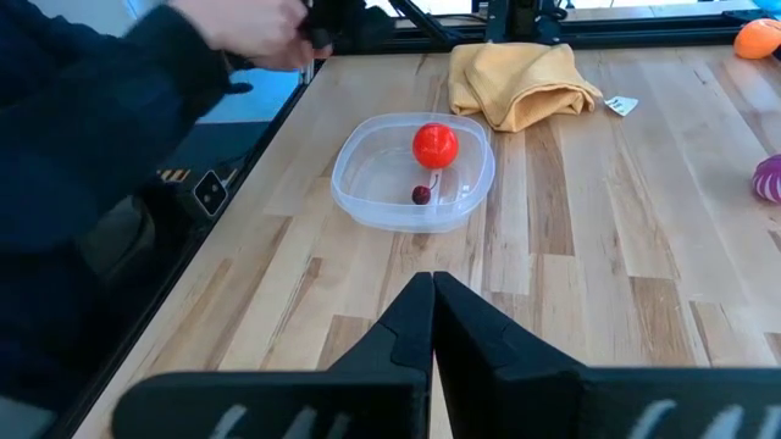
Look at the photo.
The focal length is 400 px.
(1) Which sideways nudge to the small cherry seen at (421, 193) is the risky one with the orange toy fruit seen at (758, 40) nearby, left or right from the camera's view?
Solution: right
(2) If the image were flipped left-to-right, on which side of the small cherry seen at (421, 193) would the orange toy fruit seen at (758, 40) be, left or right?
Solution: left
